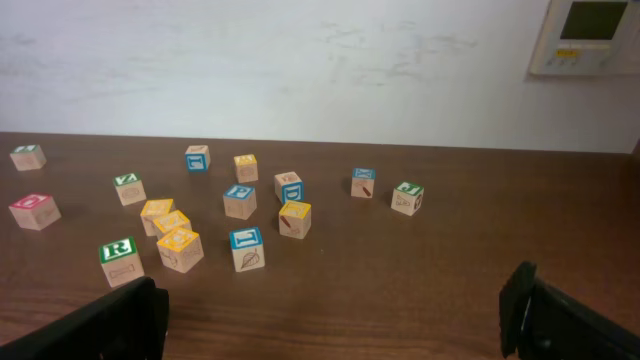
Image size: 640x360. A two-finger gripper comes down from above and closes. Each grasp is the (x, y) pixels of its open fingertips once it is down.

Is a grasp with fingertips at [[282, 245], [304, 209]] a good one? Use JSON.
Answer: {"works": true}

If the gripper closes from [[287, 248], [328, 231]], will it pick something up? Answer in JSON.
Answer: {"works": false, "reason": "slips"}

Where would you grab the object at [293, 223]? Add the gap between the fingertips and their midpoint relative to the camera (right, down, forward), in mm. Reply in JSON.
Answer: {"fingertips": [[276, 221], [316, 232]], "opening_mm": 53, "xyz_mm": [-25, 57, 387]}

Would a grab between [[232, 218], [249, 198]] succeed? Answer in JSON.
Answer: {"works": true}

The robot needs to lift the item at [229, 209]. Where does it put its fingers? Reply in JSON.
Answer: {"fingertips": [[222, 203], [261, 212]]}

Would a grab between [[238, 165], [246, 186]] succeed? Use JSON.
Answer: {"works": true}

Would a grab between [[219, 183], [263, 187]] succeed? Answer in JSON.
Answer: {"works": false, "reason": "misses"}

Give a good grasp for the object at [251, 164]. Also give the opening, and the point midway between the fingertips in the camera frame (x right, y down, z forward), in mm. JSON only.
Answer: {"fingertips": [[223, 174], [266, 178]], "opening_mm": 66, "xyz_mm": [-109, -3, 491]}

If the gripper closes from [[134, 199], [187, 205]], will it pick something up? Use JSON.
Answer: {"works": false, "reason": "finger_hits_object"}

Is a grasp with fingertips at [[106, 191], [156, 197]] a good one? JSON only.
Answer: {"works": true}

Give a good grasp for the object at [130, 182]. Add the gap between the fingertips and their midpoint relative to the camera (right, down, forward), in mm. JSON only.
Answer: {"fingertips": [[106, 200], [154, 188]], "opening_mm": 60, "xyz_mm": [-254, 21, 442]}

